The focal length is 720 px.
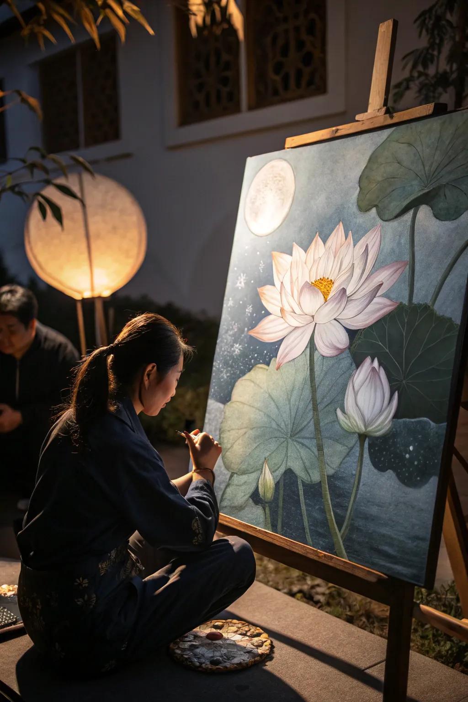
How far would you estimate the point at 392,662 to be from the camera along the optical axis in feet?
5.53

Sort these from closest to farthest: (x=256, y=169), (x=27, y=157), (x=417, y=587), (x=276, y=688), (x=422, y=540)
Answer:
1. (x=422, y=540)
2. (x=276, y=688)
3. (x=256, y=169)
4. (x=417, y=587)
5. (x=27, y=157)

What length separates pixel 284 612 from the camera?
2.46m

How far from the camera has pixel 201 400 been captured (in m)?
5.35

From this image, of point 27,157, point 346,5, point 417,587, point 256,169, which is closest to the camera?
point 256,169

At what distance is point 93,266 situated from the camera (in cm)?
352

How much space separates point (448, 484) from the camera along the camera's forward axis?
167 cm

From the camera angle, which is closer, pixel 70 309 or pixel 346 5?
pixel 346 5

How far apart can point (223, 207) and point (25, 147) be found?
7.78 feet

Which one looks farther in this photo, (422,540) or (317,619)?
(317,619)

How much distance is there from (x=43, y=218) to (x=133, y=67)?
10.7 feet

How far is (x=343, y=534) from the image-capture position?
5.92 ft

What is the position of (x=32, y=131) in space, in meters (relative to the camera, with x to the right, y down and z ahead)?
(-1.77, -1.93, 6.30)

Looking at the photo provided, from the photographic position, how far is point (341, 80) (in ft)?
12.3

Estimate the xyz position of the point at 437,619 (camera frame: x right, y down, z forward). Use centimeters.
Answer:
(51, 67, 178)

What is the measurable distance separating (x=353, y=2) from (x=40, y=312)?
4.73 m

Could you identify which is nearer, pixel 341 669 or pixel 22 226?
pixel 341 669

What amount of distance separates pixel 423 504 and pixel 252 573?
1.98 ft

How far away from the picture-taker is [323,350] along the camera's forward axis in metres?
1.96

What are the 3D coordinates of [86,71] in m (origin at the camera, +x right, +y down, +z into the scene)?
(-1.18, -2.24, 5.74)

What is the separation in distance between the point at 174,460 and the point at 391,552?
10.4ft

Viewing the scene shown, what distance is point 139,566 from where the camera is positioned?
6.54 ft

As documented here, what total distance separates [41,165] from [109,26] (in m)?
3.32
